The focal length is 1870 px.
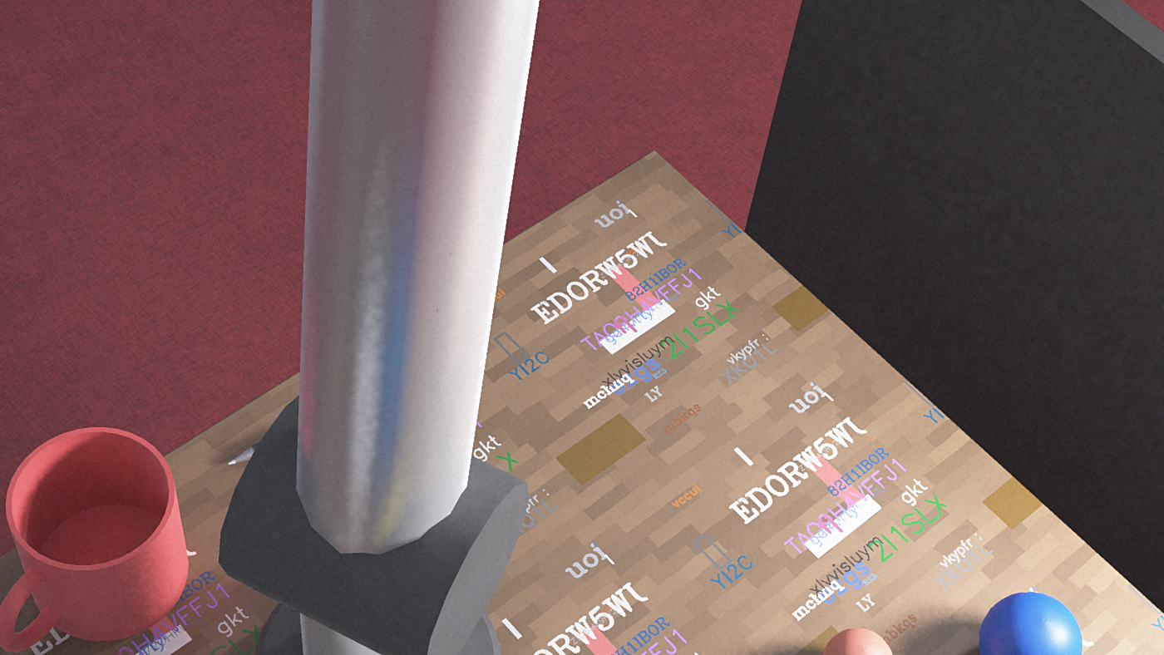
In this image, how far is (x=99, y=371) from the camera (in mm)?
1909

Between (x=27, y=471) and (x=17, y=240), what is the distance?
1.051m

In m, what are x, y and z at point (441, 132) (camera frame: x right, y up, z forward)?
(-0.048, 0.067, 0.642)

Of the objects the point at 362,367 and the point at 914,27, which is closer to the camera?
the point at 362,367

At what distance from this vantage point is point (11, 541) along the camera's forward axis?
1.790 metres

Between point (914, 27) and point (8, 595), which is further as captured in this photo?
point (914, 27)

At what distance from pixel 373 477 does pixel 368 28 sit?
24.1 cm

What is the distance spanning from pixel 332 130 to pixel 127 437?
1.358ft

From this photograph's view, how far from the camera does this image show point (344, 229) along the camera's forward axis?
27.01 inches

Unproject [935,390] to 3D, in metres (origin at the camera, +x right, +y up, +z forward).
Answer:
(0.268, -0.047, 1.418)

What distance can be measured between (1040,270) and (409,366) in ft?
2.101

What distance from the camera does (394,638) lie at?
2.763ft

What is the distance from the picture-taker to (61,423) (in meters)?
1.870

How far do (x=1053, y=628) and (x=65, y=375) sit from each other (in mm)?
1182

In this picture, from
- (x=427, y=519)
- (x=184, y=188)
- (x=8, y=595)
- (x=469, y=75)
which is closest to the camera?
(x=469, y=75)

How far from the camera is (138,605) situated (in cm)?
101.5

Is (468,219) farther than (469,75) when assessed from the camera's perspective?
Yes

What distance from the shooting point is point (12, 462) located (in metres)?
1.839

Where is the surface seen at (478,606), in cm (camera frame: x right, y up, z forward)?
(-5.0, -13.4, 89.9)

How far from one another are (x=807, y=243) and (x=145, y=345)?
0.792 metres

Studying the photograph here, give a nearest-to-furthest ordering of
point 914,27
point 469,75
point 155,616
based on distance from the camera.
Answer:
point 469,75
point 155,616
point 914,27

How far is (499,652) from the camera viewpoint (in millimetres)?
1015

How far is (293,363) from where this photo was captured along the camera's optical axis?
6.344ft
